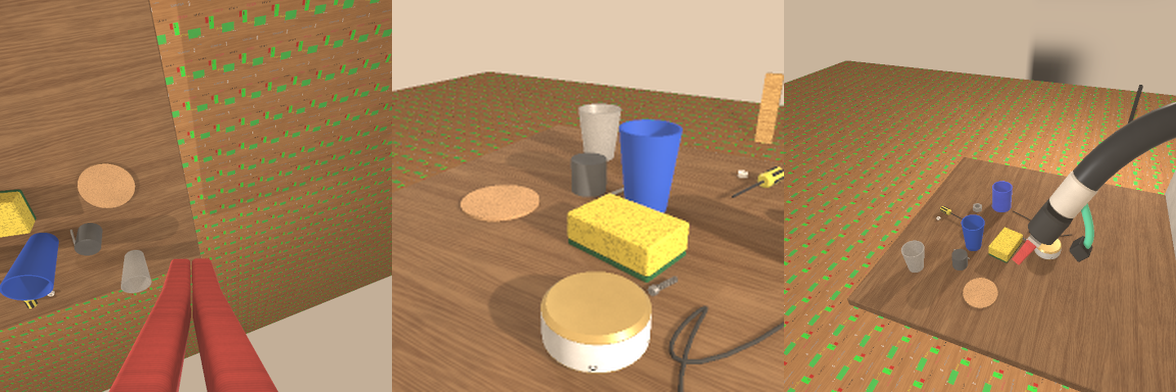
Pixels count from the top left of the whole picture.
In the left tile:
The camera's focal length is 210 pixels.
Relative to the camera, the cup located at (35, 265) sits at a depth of 34 centimetres.
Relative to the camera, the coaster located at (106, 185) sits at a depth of 38 centimetres.
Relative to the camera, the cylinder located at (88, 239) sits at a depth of 39 centimetres.
